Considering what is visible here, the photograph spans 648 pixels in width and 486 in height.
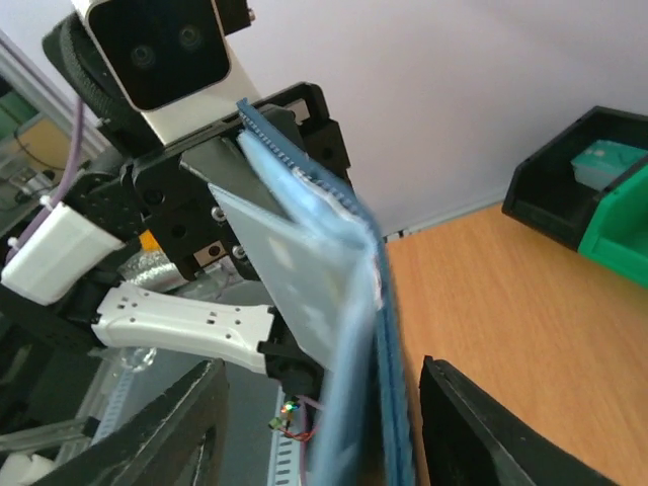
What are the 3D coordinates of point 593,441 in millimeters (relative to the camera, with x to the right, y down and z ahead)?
(248, 183, 358)

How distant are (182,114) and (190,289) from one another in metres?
0.732

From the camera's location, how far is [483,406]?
0.225ft

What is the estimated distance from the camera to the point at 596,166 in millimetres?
521

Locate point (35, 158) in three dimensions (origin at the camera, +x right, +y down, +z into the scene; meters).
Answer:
(-0.530, -0.152, 0.732)

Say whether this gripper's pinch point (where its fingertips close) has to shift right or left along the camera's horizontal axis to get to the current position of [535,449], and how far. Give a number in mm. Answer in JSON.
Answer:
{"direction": "right", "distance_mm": 30}

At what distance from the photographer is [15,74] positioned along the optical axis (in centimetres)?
54.7

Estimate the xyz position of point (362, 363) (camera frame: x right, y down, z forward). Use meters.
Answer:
(0.008, 0.024, 0.076)

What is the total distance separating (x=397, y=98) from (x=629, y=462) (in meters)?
0.485

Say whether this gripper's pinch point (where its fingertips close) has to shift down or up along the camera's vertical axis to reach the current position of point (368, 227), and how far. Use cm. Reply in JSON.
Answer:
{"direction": "up", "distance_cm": 3.6}

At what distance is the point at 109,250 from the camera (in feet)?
1.098

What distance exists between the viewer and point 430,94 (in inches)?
22.41

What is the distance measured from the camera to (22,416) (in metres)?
2.474

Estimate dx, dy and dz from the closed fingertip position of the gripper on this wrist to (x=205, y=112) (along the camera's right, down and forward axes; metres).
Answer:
(-0.050, -0.087, 0.072)

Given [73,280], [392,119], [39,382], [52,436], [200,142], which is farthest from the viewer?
[39,382]

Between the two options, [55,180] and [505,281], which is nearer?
[505,281]

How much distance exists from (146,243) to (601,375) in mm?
866

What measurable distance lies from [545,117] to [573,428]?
16.80 inches

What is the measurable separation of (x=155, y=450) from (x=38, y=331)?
0.462m

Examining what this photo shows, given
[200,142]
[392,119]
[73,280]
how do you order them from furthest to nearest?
[392,119], [73,280], [200,142]

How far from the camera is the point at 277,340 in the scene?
1.392 feet

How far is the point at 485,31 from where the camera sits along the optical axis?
0.510m

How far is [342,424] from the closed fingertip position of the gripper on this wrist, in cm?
2.0

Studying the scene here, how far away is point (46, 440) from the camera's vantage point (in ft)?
2.343

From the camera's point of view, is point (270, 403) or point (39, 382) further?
point (39, 382)

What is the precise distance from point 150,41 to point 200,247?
0.278 feet

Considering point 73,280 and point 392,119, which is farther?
point 392,119
